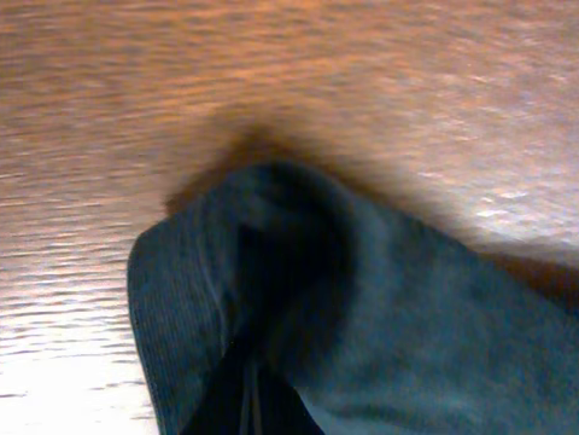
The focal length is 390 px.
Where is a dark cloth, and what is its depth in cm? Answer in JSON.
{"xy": [328, 324], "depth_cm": 9.3}
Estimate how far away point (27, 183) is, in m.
0.088
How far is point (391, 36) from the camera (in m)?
0.077
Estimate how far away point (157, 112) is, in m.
0.082
